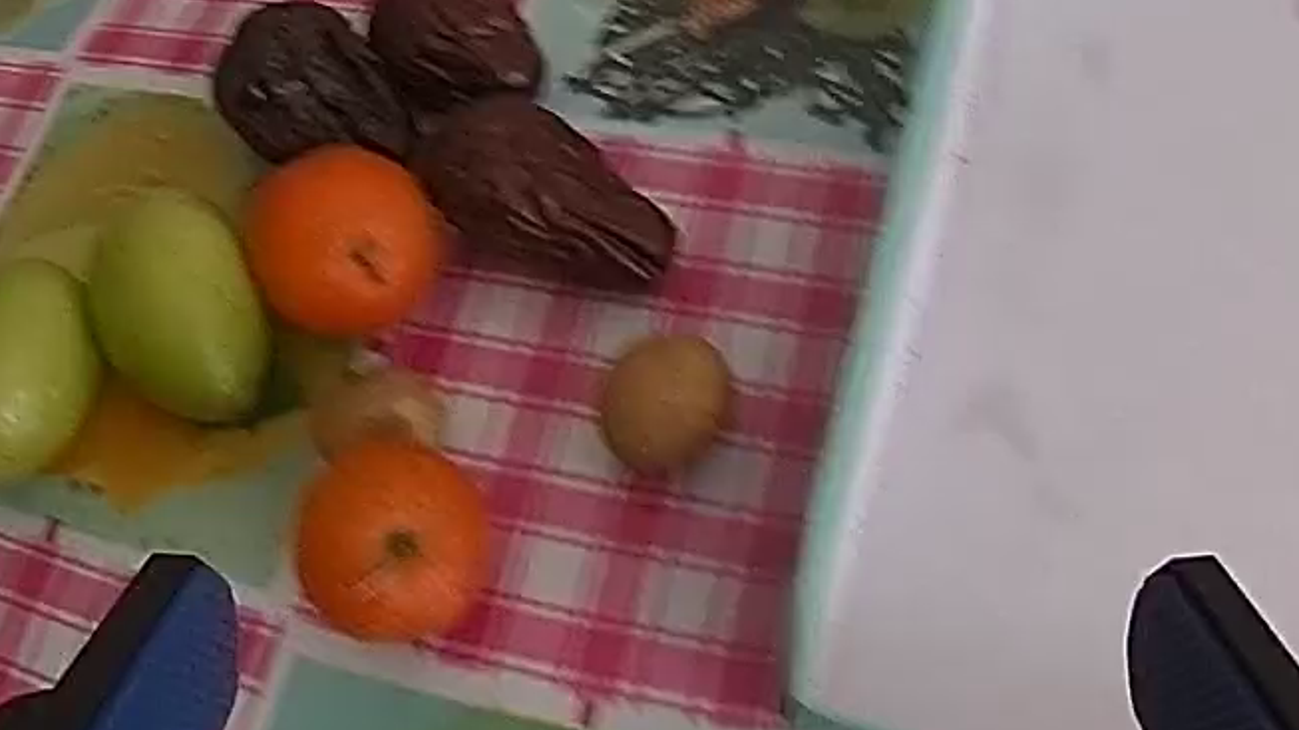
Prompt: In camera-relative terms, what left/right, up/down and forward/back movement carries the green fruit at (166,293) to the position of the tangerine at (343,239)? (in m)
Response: 0.035 m to the right, 0.010 m up, 0.005 m forward

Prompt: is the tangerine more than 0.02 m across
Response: Yes

